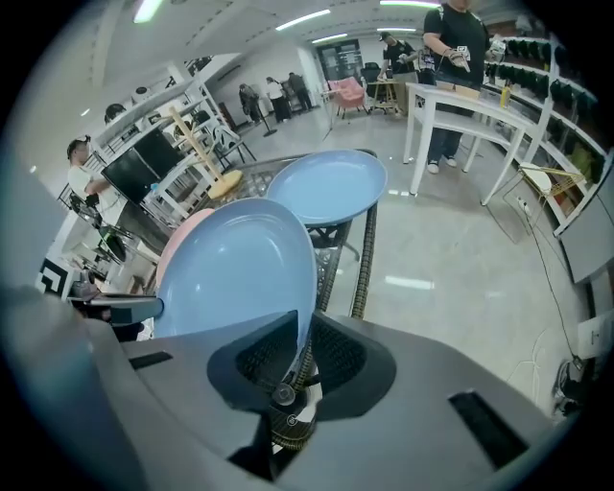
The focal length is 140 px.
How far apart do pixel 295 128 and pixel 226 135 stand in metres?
1.758

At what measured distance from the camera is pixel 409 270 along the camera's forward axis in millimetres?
754

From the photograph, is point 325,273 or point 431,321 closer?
point 325,273

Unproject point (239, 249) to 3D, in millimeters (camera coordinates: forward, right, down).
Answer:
(178, -87, 9)

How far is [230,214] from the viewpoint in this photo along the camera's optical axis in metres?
0.187

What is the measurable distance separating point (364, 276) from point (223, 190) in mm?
520

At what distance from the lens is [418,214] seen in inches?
35.64

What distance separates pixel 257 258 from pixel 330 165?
0.984ft

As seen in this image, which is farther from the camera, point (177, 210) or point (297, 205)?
point (177, 210)

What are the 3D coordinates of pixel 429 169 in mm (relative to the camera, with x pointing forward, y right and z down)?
(1069, 1192, -714)

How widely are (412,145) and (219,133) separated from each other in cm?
265.9

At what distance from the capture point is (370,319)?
699 mm

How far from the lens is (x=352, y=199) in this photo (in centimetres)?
26.1

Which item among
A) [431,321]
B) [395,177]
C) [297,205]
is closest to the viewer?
[297,205]

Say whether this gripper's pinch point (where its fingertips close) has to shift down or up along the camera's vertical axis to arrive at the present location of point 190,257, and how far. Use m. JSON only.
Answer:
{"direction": "up", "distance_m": 0.031}

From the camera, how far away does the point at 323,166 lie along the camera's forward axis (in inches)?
13.59

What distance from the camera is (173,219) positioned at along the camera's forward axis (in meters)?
1.636

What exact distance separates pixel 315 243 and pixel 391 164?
1.555m

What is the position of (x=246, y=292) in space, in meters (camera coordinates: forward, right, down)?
(0.155, -0.070, 0.057)

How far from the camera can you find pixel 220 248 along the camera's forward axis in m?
0.185

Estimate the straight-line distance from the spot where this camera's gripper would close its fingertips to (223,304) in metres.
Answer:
0.109

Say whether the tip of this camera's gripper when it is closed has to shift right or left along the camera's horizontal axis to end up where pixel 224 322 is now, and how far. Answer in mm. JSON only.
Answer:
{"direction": "left", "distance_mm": 90}

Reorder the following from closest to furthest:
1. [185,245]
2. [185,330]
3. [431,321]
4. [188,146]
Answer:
[185,330] < [185,245] < [431,321] < [188,146]

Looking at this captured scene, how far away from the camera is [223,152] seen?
6.023ft

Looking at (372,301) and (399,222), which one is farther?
(399,222)

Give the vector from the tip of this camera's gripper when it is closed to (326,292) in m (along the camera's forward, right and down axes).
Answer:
(0.095, 0.036, 0.020)

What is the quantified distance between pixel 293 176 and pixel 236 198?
210 millimetres
